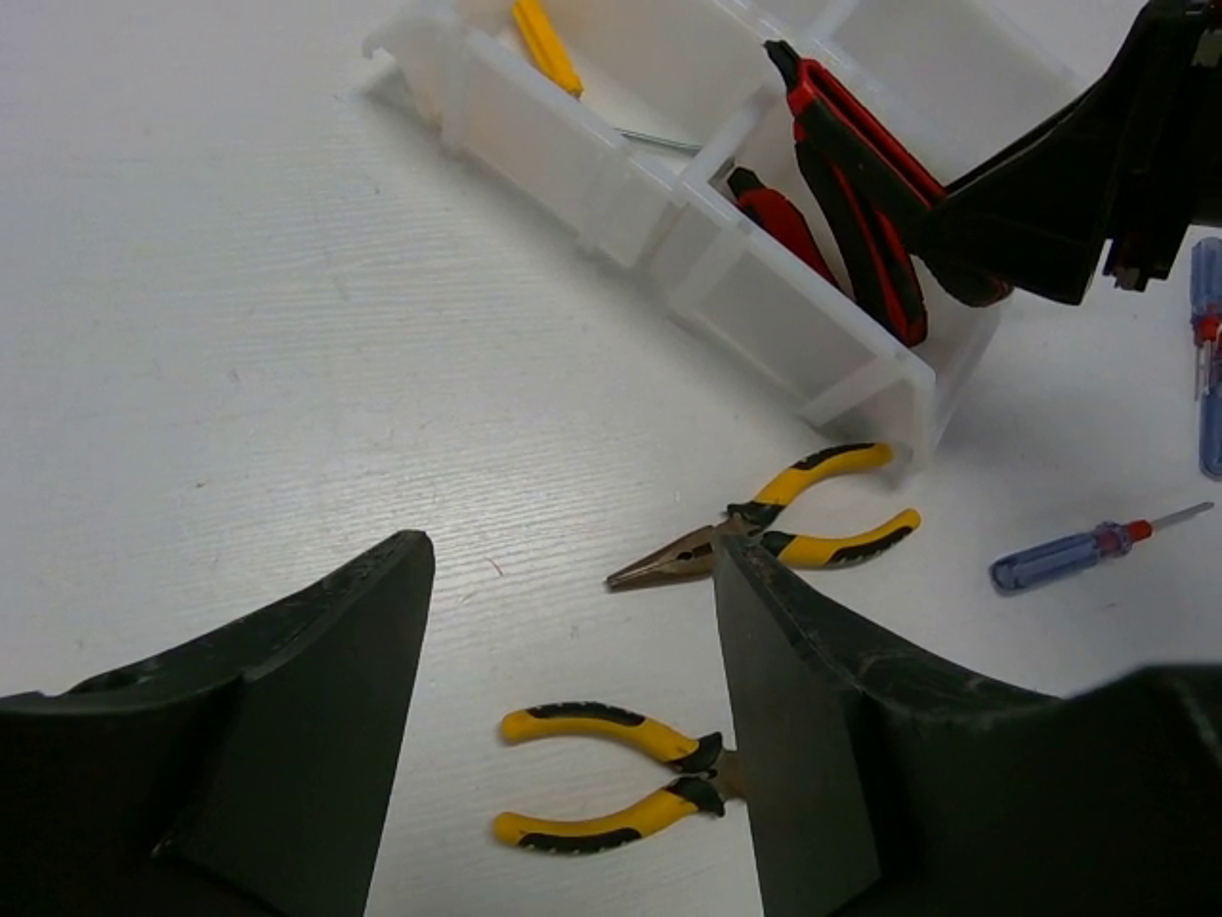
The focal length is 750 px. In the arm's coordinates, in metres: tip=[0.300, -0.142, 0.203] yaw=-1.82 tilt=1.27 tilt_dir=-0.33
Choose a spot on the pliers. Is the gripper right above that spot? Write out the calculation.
Pliers: at (707, 765)
Where the gripper would land: (469, 659)
Offset right in the image ≈ 0.102 m
Offset up in the image ≈ -0.041 m
Image right, in the arm's axes = (cos(yaw), sin(yaw)) = (cos(-1.82), sin(-1.82)) = (-0.247, -0.969)
Image up, in the arm's axes = (-sin(yaw), cos(yaw)) = (0.969, -0.247)
Move = offset right × image right + offset up × image up = 0.102 × (-0.247, -0.969) + (-0.041) × (0.969, -0.247) = (-0.065, -0.089) m
Goal = tip + move = (0.300, -0.142) + (-0.065, -0.089) = (0.235, -0.231) m
Length of the move = √((-0.065)² + (-0.089)²) = 0.110 m
Lined up (within 0.02 m)? 0.110 ≥ 0.02, so no
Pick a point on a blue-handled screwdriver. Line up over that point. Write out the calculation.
Blue-handled screwdriver: at (1066, 554)
Where the gripper would land: (469, 659)
Offset right in the image ≈ 0.306 m
Offset up in the image ≈ 0.062 m
Image right, in the arm's axes = (cos(yaw), sin(yaw)) = (cos(-1.82), sin(-1.82)) = (-0.247, -0.969)
Image up, in the arm's axes = (-sin(yaw), cos(yaw)) = (0.969, -0.247)
Move = offset right × image right + offset up × image up = 0.306 × (-0.247, -0.969) + 0.062 × (0.969, -0.247) = (-0.016, -0.312) m
Goal = tip + move = (0.300, -0.142) + (-0.016, -0.312) = (0.284, -0.454) m
Length of the move = √((-0.016)² + (-0.312)²) = 0.312 m
Lined up before moving (within 0.02 m)? 0.312 ≥ 0.02, so no
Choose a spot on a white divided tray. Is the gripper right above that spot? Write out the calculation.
White divided tray: at (948, 75)
Where the gripper would land: (469, 659)
Offset right in the image ≈ 0.252 m
Offset up in the image ≈ 0.342 m
Image right, in the arm's axes = (cos(yaw), sin(yaw)) = (cos(-1.82), sin(-1.82)) = (-0.247, -0.969)
Image up, in the arm's axes = (-sin(yaw), cos(yaw)) = (0.969, -0.247)
Move = offset right × image right + offset up × image up = 0.252 × (-0.247, -0.969) + 0.342 × (0.969, -0.247) = (0.269, -0.329) m
Goal = tip + move = (0.300, -0.142) + (0.269, -0.329) = (0.569, -0.471) m
Length of the move = √(0.269² + (-0.329)²) = 0.425 m
Lined up (within 0.02 m)? 0.425 ≥ 0.02, so no
